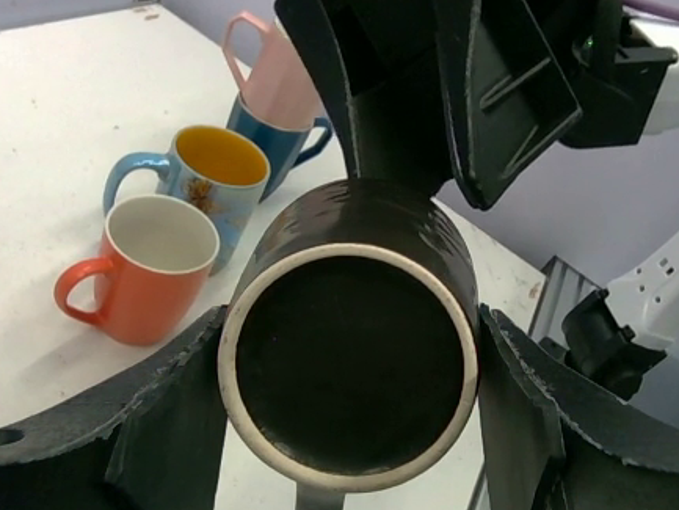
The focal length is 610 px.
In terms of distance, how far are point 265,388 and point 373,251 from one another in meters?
0.034

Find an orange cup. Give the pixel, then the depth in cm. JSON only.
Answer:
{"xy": [146, 270], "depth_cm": 42.9}

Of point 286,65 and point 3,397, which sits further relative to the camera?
point 286,65

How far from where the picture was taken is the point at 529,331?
2.429 feet

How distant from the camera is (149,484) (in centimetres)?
9.2

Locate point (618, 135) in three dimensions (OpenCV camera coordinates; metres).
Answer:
(0.156, -0.067, 0.329)

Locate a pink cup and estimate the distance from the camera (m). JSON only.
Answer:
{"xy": [276, 69], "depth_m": 0.577}

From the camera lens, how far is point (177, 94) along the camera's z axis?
0.780 metres

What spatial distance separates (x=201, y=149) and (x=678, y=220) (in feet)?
2.051

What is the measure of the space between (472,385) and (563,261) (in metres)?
0.829

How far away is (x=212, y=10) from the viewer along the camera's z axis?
3.157 ft

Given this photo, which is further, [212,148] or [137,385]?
[212,148]

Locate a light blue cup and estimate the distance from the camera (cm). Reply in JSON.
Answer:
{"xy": [198, 179], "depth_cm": 50.0}

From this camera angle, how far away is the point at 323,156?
0.820 metres

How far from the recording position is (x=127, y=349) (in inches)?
19.56

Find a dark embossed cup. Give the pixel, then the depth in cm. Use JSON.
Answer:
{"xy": [347, 242], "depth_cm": 11.2}

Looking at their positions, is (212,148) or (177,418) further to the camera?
(212,148)

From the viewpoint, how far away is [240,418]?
11.8cm

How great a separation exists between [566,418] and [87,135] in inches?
26.08

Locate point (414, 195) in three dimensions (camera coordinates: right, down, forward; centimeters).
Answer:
(2.0, -1.6, 16.0)

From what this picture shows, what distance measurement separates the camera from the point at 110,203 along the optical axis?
20.55 inches
